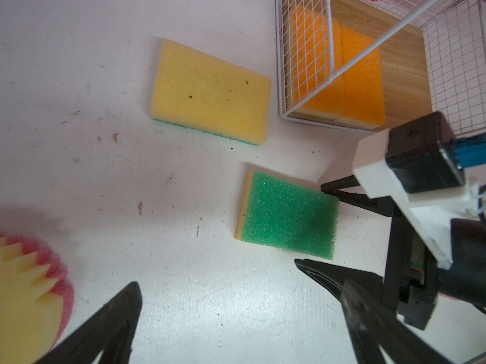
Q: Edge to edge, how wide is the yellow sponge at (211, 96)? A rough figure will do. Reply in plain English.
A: I'd estimate 72 millimeters.
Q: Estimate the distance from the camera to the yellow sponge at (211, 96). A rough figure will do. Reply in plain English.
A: Close to 201 millimeters.
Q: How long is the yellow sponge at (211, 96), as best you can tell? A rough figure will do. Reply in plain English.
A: 113 millimeters, roughly.
